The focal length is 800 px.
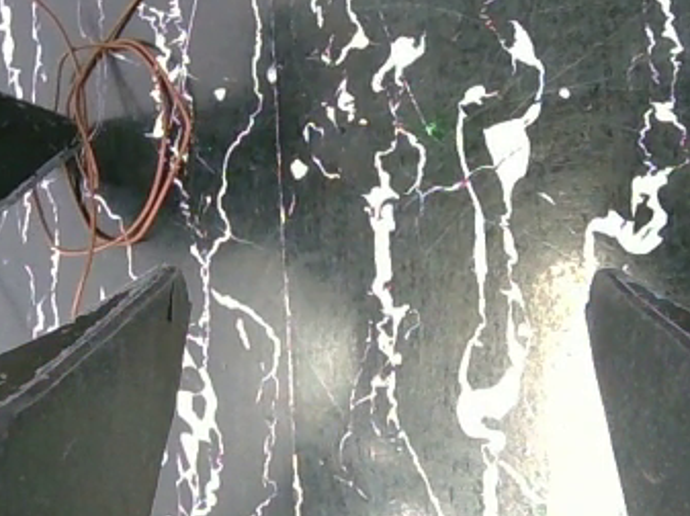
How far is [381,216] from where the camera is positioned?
0.257 meters

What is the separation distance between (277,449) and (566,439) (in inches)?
4.33

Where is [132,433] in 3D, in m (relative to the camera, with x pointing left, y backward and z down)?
(0.031, -0.121, 0.025)

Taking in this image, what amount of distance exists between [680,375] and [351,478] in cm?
18.4

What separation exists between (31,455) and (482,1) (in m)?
0.186

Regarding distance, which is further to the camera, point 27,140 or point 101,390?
point 27,140

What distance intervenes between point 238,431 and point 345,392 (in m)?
0.054

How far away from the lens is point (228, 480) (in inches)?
12.07

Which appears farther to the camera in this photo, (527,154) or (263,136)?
(263,136)

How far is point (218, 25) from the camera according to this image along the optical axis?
0.980 feet

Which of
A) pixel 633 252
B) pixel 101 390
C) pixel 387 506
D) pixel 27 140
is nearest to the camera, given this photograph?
pixel 101 390

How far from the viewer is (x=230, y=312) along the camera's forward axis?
0.302 m

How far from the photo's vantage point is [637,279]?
207 millimetres

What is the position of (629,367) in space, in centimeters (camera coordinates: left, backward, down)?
(-4.4, -12.2, 1.7)

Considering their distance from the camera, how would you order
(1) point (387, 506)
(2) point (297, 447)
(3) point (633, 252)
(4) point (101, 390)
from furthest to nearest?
(2) point (297, 447) → (1) point (387, 506) → (3) point (633, 252) → (4) point (101, 390)

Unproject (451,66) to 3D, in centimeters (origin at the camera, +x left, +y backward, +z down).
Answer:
(-3.2, -23.8, -5.8)

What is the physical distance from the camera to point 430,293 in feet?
0.811

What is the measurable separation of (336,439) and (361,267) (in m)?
0.058

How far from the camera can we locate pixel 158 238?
12.80 inches

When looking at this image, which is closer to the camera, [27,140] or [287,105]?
[287,105]

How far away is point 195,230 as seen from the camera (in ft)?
1.023

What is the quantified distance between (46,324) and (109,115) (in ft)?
0.339

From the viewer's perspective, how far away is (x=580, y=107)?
21.3 centimetres
